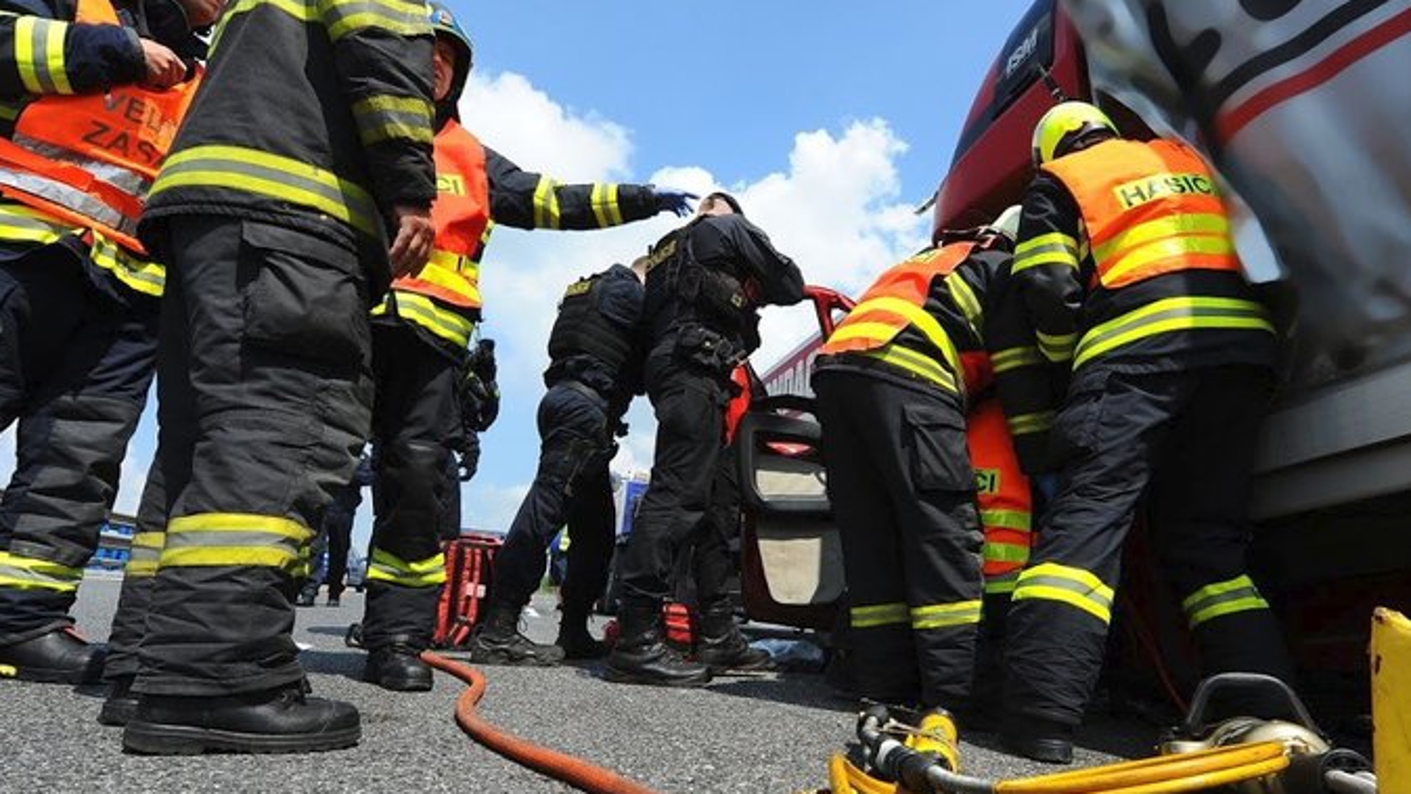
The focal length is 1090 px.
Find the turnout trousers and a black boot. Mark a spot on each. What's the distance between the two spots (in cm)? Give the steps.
Turnout trousers: pixel (239, 451), depth ≈ 148.5 cm
Black boot: pixel (241, 723), depth ≈ 142.9 cm
Gap in the image plane ≈ 35.6 cm
Depth gap = 148.5 − 142.9 = 5.6 cm
Total distance = √(gap in the image plane² + depth gap²) = √(35.6² + 5.6²) = 36.0 cm
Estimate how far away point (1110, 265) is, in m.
1.984
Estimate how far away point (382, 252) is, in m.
1.685
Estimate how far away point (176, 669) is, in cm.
141.7
